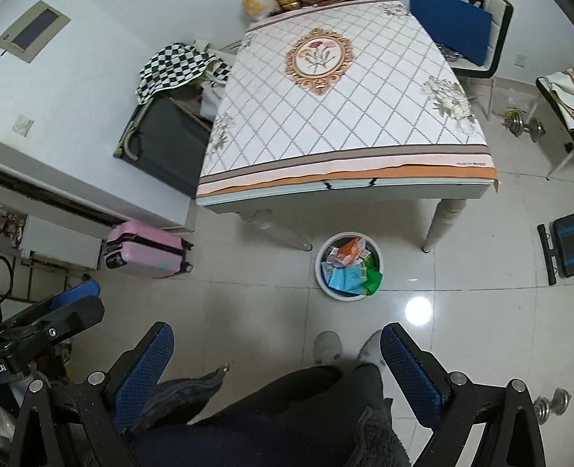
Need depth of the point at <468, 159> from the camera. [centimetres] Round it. approx. 36 cm
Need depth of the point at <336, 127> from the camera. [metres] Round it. approx. 0.49 m
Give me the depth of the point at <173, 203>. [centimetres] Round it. approx. 137 cm
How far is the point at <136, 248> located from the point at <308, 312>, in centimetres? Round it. approx. 90 cm
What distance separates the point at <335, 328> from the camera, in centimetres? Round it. approx. 103 cm
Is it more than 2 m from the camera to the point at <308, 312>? no
